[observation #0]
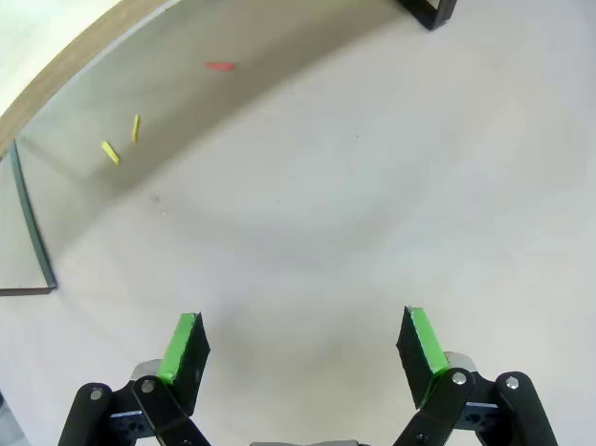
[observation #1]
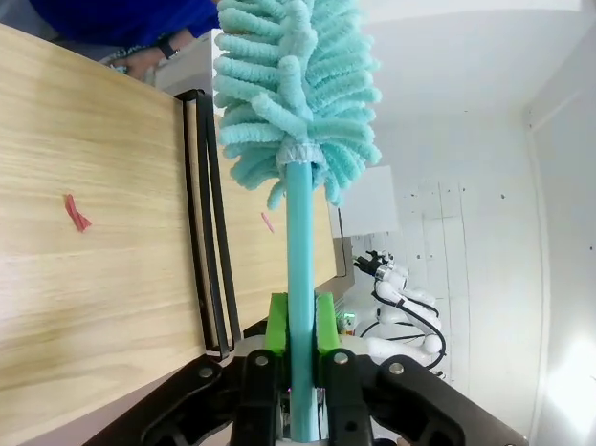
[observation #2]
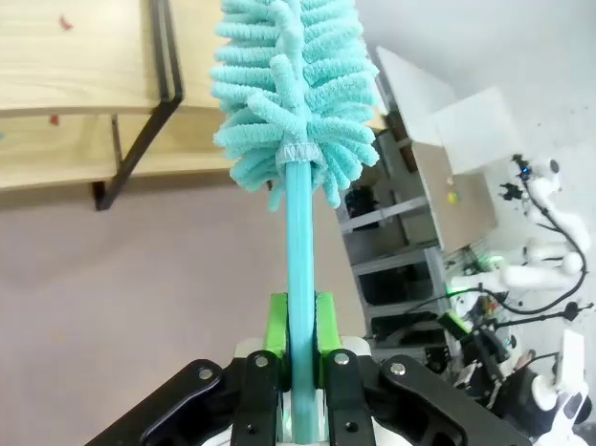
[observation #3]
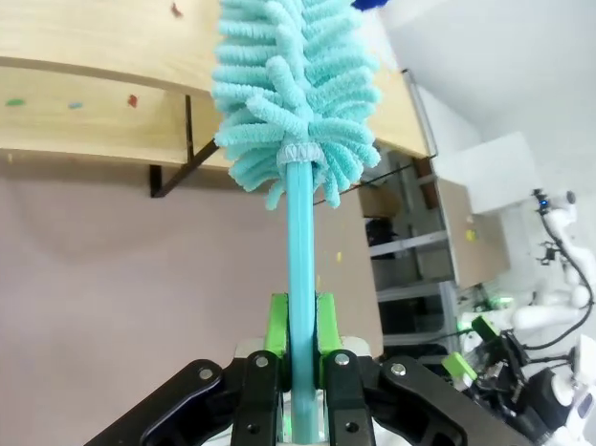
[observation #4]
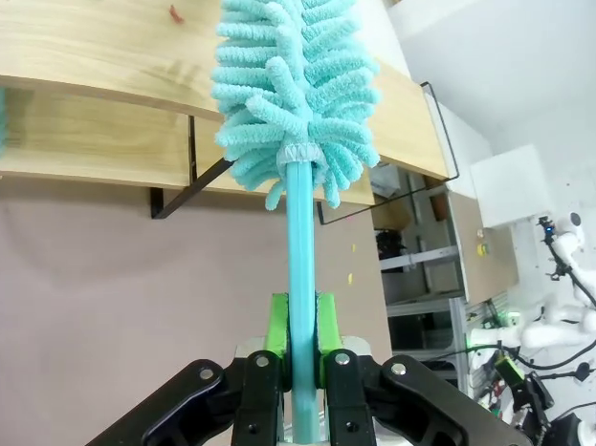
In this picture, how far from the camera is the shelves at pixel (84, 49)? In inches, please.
8.3 inches
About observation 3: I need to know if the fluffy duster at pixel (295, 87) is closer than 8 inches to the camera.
Yes
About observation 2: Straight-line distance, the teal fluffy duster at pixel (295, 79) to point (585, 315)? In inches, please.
135.4 inches
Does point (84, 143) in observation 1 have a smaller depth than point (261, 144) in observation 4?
No
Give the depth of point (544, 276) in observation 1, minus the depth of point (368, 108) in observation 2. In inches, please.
99.4 inches
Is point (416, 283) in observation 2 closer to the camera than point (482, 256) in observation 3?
No
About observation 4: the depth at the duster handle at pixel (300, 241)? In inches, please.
5.1 inches
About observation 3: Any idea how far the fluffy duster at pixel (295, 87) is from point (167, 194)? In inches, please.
22.2 inches
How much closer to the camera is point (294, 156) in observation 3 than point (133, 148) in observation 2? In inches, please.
9.4 inches
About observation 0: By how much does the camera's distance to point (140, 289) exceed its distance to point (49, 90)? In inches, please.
5.6 inches
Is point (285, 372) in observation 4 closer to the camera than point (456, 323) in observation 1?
Yes
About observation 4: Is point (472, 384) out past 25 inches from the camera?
Yes
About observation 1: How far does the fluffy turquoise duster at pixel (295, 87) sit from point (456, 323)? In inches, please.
134.5 inches
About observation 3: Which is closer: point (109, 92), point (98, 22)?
Point (98, 22)
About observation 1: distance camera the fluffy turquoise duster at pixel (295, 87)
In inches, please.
4.7 inches
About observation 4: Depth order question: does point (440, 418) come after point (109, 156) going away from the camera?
No
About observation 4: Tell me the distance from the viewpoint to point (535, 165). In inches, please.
65.5 inches
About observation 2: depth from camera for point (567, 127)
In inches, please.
87.7 inches
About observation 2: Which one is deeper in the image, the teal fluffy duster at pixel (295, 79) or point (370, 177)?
Point (370, 177)
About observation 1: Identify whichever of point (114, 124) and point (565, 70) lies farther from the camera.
Point (565, 70)
